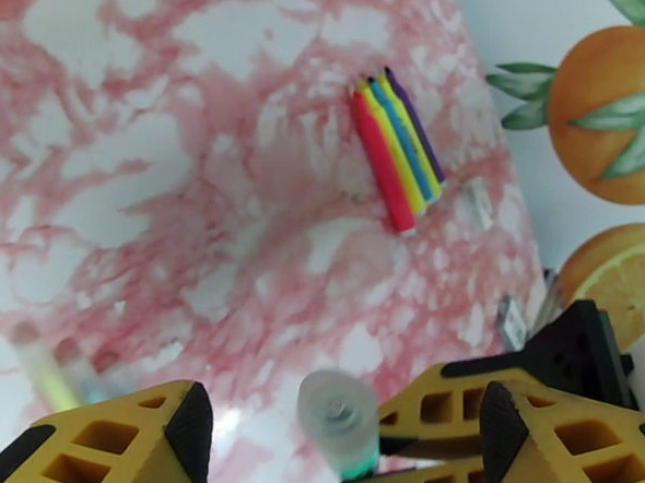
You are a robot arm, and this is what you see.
which way do i move the gripper sideways to get away from the teal pen @ (409,148)?
Left

which direction should the gripper slide sideways so it gets farther from the yellow pen @ (412,191)?
Left

